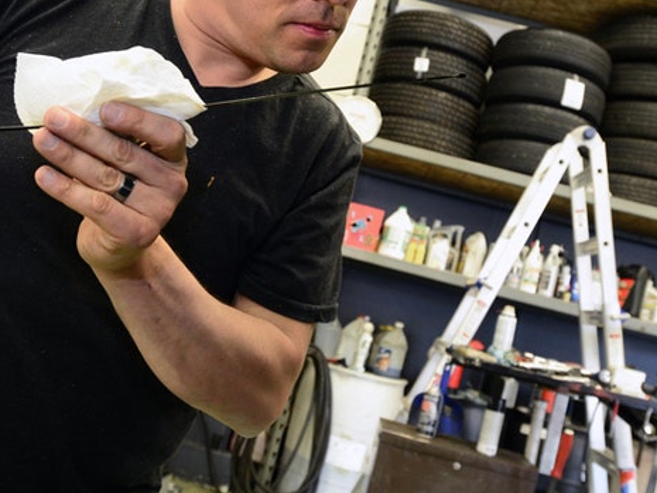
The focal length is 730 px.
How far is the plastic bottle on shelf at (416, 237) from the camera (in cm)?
337.1
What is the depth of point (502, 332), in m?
3.19
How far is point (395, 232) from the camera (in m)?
3.35
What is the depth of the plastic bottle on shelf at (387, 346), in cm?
354.3
